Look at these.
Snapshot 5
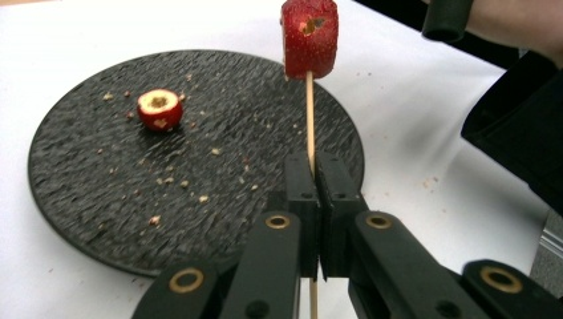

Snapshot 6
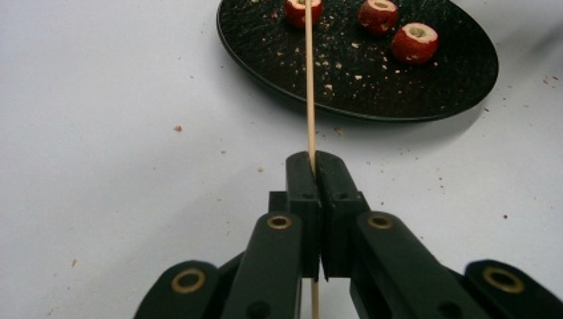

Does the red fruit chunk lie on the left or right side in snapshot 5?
left

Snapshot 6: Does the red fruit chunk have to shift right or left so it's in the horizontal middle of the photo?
left

